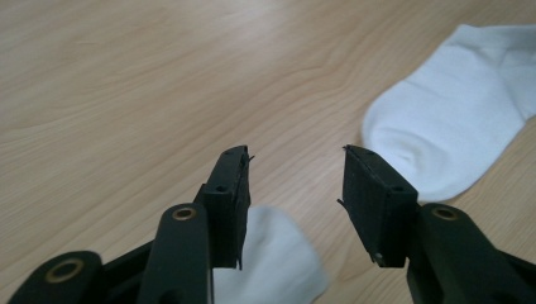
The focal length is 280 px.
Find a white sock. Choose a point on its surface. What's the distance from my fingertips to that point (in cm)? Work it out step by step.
Where the fingertips would meet: pixel (291, 170), depth ≈ 11.4 cm
White sock: pixel (444, 122), depth ≈ 19.3 cm
Ahead = object depth − fingertip depth = 19.3 − 11.4 = 7.9 cm
Right of the fingertips ≈ 11.5 cm
Down from the fingertips ≈ -2.9 cm
Straight-line distance = √(ahead² + right² + down²) = √(7.9² + 11.5² + (-2.9)²) = 14.3 cm
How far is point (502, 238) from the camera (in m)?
0.157
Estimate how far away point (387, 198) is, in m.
0.071
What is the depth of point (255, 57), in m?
0.234
